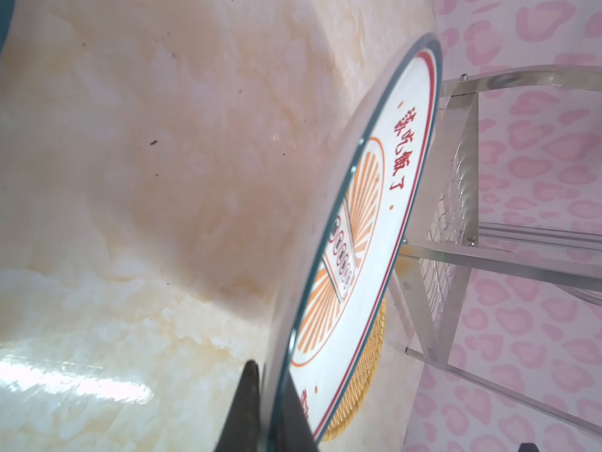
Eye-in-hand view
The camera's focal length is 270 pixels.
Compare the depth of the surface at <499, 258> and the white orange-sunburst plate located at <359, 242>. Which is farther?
surface at <499, 258>
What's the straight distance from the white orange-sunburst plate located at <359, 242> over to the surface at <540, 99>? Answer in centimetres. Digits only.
59.8
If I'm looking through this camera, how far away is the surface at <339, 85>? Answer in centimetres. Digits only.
26.6
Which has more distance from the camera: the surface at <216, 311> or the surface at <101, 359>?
surface at <216, 311>
